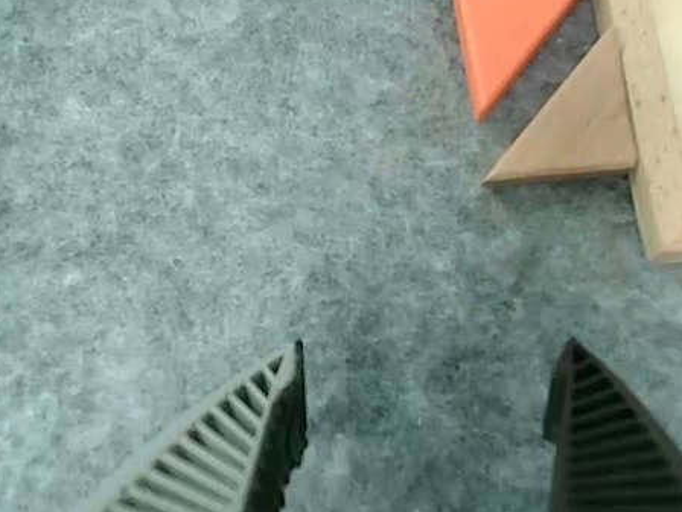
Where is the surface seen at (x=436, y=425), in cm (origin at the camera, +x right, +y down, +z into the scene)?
(1.8, 3.3, 13.3)

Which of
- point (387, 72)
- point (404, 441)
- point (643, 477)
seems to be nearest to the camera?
point (643, 477)

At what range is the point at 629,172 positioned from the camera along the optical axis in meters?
0.144

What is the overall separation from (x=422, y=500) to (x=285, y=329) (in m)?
0.042

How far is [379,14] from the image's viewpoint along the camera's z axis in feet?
0.517

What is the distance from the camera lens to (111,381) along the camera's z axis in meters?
0.135

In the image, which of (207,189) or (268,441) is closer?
(268,441)

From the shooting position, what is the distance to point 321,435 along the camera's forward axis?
0.133 meters

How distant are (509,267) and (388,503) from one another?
52mm

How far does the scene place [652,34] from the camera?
0.473ft

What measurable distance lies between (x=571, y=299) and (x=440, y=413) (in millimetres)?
35

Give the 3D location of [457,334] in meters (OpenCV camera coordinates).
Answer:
(0.023, 0.016, 0.137)

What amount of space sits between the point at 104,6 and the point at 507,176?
0.319 ft

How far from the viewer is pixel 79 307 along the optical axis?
5.48 inches

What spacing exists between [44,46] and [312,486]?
110mm

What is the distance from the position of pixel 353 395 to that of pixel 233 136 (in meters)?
0.061

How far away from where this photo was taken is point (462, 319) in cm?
13.8

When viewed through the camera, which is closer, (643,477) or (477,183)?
(643,477)

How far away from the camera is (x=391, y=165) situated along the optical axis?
0.484ft

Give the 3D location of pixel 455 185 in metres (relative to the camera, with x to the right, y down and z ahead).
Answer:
(0.024, -0.015, 0.146)

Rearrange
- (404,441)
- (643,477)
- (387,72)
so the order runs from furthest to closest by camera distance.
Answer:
1. (387,72)
2. (404,441)
3. (643,477)

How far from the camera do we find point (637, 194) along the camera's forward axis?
0.465 ft

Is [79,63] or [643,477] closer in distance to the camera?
[643,477]
